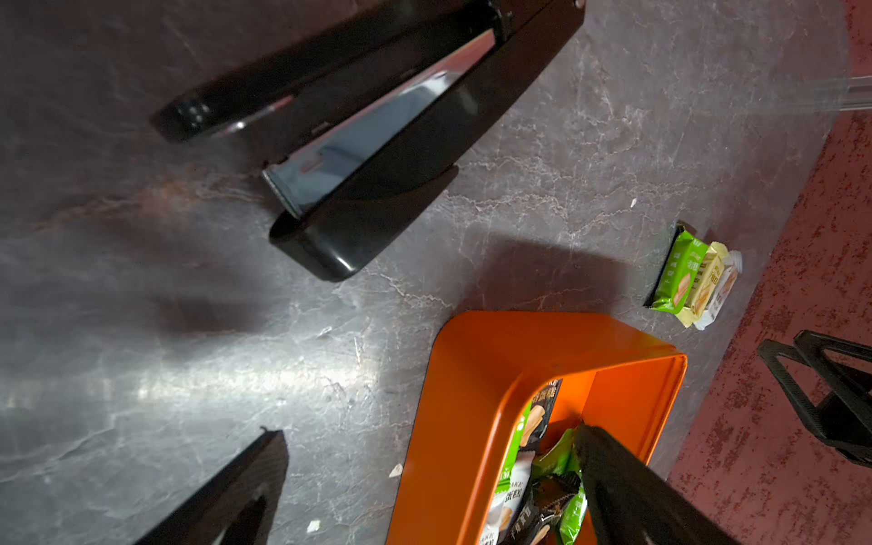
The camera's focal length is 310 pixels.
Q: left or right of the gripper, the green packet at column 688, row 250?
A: right
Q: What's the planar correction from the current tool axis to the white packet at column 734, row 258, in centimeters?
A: 34.6 centimeters to the right; 5.8 centimeters down
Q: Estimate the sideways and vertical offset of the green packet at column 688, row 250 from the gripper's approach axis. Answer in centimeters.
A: 23.3 centimeters to the right; 2.3 centimeters down
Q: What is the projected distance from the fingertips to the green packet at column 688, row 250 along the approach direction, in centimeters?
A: 19.4 centimeters
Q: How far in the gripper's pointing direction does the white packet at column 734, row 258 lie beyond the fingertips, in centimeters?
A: 25.7 centimeters
